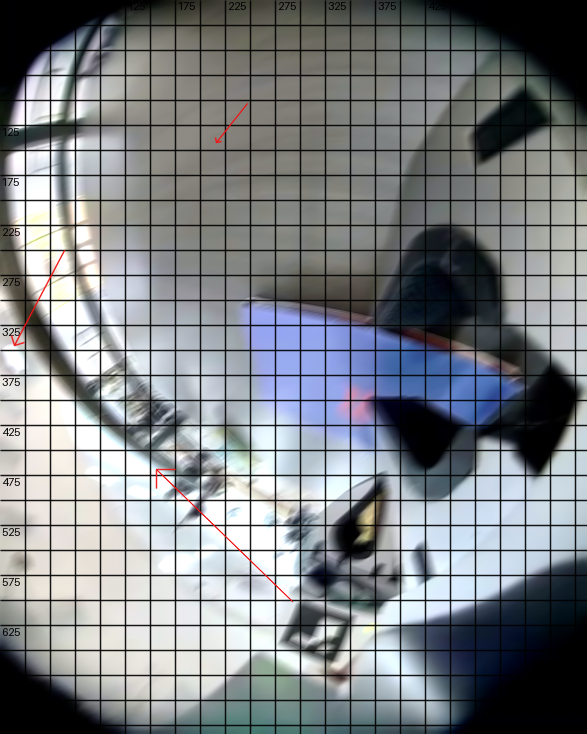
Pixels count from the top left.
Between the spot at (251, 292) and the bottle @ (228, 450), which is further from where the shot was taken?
bottle @ (228, 450)
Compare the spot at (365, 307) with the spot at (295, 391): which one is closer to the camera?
spot at (365, 307)
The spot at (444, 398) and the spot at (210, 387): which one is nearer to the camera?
spot at (444, 398)
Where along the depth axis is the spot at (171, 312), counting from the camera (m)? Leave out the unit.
0.219
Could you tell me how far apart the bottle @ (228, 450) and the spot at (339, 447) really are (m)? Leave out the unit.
0.325
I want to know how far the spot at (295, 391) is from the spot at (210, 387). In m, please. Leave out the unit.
0.203
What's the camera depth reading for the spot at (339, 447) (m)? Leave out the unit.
0.217
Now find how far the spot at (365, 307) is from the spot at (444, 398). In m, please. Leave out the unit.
0.094
